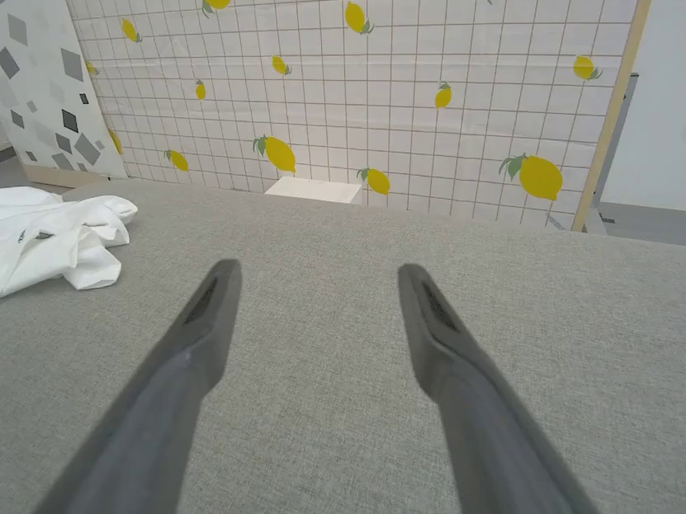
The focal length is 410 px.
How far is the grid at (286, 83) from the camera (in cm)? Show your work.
Real size ≈ 123.9 cm
Opposite edges: (95, 83), (612, 83)
Apparent size = 612 - 95 = 517 px
Depth = focal length × real size / apparent size = 410 × 123.9 / 517 = 98.3 cm
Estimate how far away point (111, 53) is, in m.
1.092
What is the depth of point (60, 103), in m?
1.272
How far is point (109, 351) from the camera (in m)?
0.281
